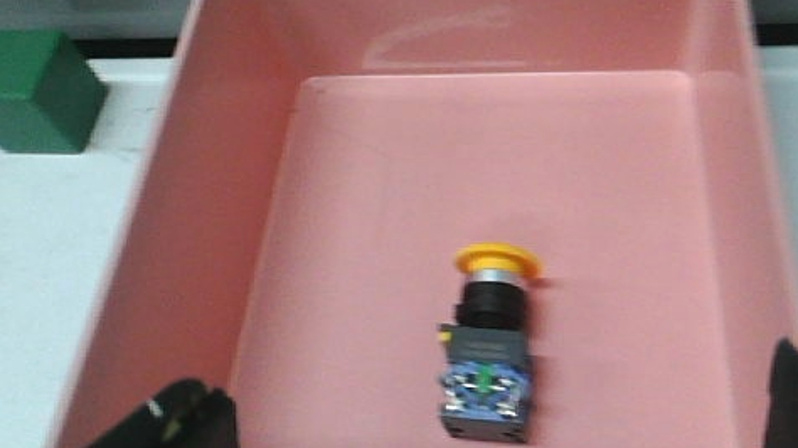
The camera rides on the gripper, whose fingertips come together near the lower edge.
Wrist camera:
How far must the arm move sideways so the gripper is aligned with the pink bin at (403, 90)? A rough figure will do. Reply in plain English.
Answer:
Relative to the jaws, the side-to-side position of the pink bin at (403, 90) is 0.05 m left.
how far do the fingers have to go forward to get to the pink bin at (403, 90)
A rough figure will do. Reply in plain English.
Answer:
Counting only the direction the gripper points, the pink bin at (403, 90) is ahead of the jaw tips by 0.35 m.
